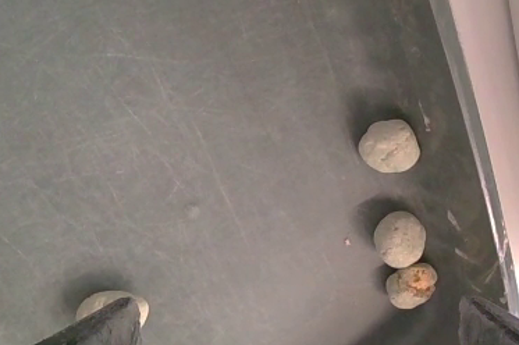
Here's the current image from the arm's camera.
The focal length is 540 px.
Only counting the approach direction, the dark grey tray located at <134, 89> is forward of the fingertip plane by 4.9 inches.
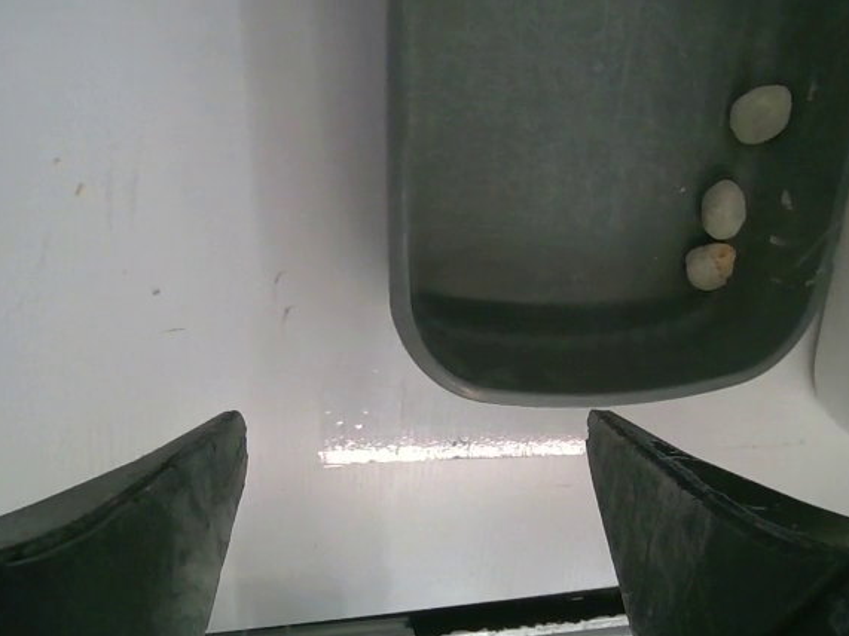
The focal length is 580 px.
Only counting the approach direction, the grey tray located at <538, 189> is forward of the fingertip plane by 8.0 inches.
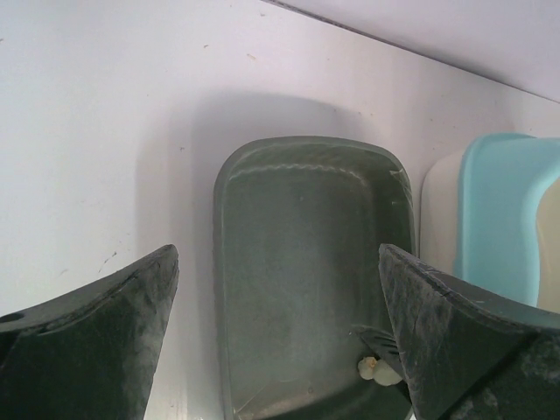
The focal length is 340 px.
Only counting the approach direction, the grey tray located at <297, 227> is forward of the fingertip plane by 6.6 inches.
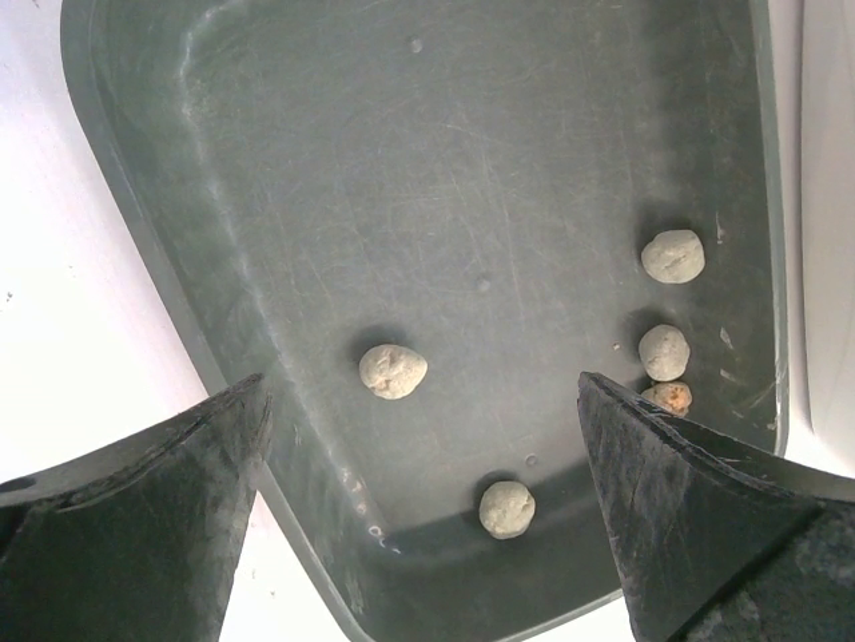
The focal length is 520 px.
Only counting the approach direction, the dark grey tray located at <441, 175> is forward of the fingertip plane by 5.3 inches.
